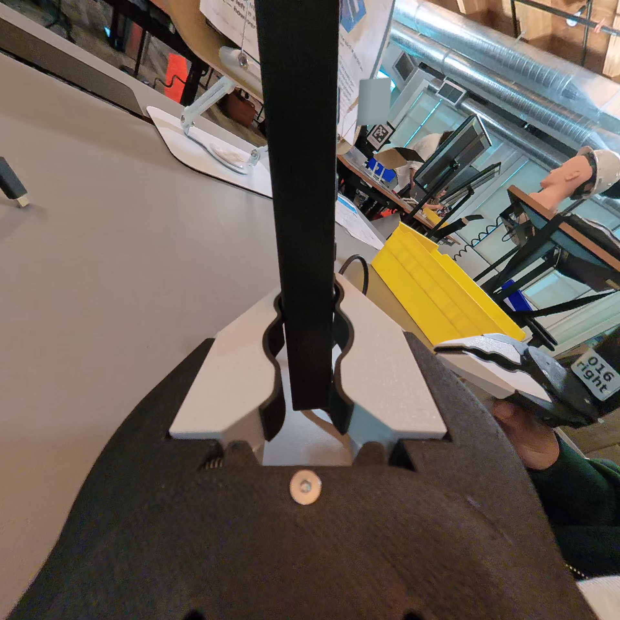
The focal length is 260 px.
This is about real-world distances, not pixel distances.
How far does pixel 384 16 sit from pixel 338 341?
0.558 m

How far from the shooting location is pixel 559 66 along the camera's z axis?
11.339 feet

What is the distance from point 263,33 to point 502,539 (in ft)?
0.382

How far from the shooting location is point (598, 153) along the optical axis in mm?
1366

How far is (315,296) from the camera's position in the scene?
0.104m

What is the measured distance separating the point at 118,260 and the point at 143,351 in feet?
0.265

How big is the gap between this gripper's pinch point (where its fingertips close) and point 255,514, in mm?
118

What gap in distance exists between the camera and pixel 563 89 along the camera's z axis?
11.563ft

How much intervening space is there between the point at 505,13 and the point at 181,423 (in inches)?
274.55

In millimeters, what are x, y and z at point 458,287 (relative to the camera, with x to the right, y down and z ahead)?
(247, -38, 431)

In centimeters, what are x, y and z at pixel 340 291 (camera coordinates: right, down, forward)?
(1.4, -0.8, 11.8)

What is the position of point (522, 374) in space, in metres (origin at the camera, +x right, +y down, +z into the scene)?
(0.190, 0.058, 0.233)

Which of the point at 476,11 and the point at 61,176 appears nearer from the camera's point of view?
the point at 61,176

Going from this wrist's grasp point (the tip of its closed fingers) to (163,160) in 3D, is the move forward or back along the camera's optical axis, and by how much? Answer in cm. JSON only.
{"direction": "forward", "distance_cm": 17.7}

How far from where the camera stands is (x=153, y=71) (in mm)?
3006

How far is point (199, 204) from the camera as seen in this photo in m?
0.313

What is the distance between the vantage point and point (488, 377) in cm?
21.6

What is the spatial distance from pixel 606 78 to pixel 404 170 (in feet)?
8.370

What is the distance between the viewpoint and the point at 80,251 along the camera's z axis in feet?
0.590

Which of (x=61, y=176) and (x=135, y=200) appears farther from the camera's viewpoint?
(x=135, y=200)

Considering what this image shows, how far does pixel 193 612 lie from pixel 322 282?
8.6cm

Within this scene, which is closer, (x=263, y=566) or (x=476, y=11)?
(x=263, y=566)

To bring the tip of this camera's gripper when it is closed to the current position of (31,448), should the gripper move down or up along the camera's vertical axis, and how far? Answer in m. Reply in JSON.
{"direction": "down", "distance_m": 0.072}

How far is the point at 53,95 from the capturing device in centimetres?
27.7

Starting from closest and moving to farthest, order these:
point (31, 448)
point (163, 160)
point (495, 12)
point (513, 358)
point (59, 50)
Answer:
point (31, 448)
point (513, 358)
point (163, 160)
point (59, 50)
point (495, 12)

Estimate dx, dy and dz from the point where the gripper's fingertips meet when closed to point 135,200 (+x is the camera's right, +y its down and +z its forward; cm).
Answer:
(-16.7, -9.0, 9.6)

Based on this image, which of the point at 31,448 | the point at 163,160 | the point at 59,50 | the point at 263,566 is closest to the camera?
the point at 263,566
